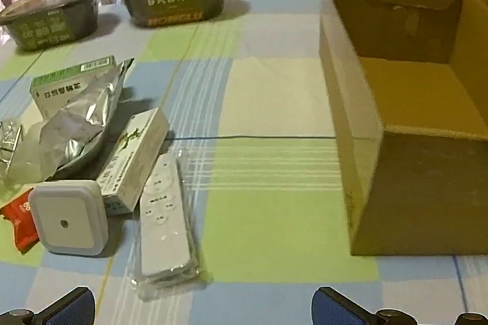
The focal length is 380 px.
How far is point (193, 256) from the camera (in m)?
0.29
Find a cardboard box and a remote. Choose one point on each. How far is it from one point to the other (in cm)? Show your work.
Cardboard box: pixel (466, 150), depth ≈ 19.1 cm
Remote: pixel (165, 235), depth ≈ 30.7 cm
Difference across the image ≈ 20.2 cm
Depth difference = 30.7 - 19.1 = 11.6 cm
Total distance = √(difference across the image² + depth difference²) = √(20.2² + 11.6²) = 23.3 cm
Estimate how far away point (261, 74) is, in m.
0.48
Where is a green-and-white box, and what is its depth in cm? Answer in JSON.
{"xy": [52, 91], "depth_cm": 44.5}
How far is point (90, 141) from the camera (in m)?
0.35
